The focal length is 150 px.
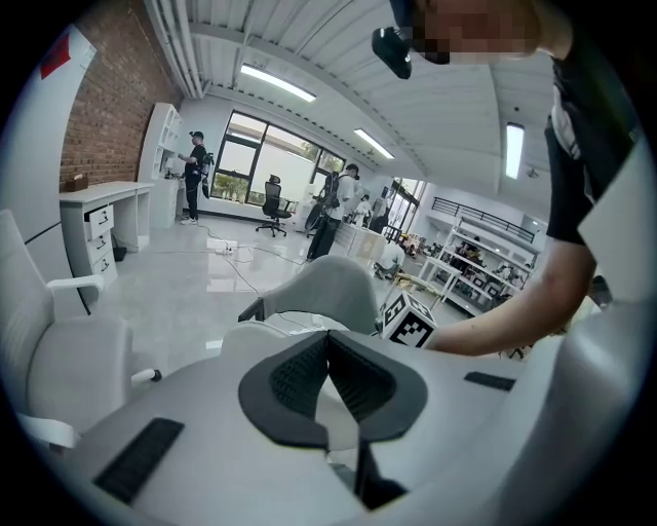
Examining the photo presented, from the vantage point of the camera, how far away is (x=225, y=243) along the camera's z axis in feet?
6.971

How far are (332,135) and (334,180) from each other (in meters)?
3.082

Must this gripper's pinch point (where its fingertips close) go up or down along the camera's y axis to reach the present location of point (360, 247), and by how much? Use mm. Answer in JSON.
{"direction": "up", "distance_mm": 244}

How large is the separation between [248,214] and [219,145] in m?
1.831

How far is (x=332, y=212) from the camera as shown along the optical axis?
7.185 ft

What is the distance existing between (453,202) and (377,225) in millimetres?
2820

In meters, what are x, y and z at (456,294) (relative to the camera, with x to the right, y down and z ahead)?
(3.463, 0.938, 3.398)

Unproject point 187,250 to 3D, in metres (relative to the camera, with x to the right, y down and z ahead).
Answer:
(-1.772, -0.117, 1.577)

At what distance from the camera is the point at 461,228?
10.147 feet

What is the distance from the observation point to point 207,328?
867 mm

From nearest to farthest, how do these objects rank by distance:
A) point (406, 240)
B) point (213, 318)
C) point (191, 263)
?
point (213, 318) < point (191, 263) < point (406, 240)

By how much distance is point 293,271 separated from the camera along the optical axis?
6.906ft

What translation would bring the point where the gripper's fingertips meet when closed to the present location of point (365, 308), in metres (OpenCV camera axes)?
(0.151, 0.148, 0.496)

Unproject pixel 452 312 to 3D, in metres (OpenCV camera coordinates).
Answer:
(2.680, 1.146, 2.695)

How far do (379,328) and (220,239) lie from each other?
2665mm

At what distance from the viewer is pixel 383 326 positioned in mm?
235

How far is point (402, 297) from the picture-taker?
23.9 cm

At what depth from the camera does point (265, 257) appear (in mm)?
2220

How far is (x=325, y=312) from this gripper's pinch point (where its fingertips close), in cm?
56.5

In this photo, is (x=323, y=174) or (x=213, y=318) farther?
(x=323, y=174)

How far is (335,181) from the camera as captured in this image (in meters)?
2.019

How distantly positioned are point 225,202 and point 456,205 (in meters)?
6.890

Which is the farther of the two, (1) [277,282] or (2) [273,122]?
(2) [273,122]

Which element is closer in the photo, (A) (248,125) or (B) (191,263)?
(B) (191,263)

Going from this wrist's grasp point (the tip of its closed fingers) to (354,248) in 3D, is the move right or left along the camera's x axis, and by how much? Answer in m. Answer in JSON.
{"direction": "right", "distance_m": 0.404}

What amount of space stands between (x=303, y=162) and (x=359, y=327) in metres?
4.679

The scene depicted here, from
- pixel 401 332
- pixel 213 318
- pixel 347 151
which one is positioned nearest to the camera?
pixel 401 332
